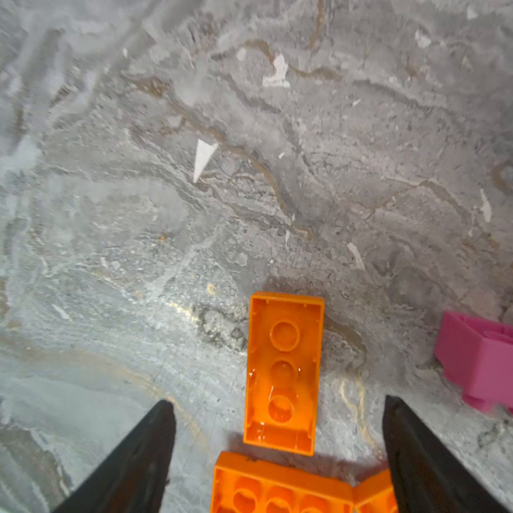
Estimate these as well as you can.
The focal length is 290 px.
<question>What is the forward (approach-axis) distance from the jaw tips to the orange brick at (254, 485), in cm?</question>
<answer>1.3 cm</answer>
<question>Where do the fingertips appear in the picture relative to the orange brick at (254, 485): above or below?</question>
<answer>above</answer>
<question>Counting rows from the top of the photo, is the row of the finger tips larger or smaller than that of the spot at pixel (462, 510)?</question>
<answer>smaller</answer>
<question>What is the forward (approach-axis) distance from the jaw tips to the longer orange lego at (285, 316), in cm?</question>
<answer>3.8 cm</answer>
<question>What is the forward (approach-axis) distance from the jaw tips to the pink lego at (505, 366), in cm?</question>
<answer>0.5 cm</answer>
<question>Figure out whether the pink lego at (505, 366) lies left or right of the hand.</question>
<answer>right</answer>
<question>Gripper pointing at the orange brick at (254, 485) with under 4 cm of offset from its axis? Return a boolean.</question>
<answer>false</answer>
